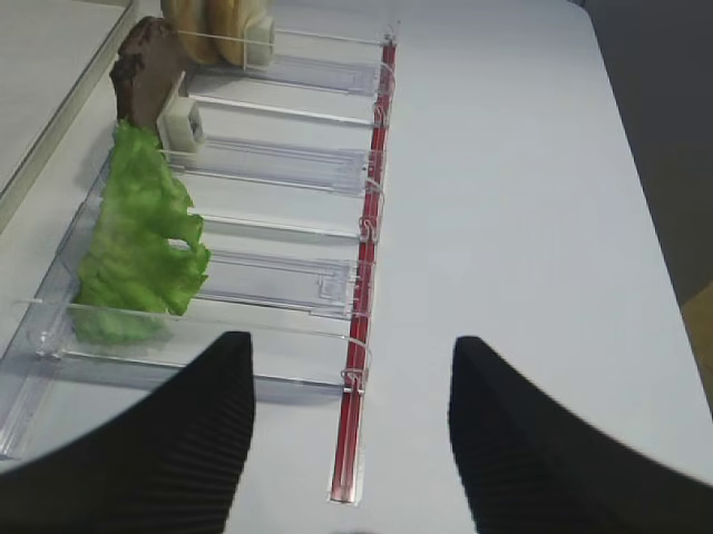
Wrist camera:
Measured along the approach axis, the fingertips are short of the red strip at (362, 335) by 0.174 meters.
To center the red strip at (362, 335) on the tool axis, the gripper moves 0.003 meters to the right and 0.096 meters down.
